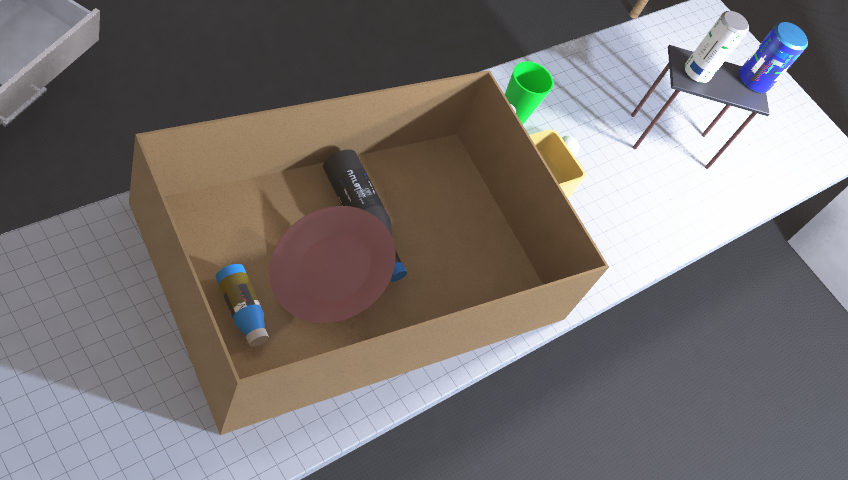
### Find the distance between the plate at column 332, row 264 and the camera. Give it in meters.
~1.53m

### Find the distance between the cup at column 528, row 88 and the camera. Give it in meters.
~1.85m

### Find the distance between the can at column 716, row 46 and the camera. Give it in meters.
~1.72m

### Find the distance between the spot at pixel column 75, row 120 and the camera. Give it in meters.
~2.30m

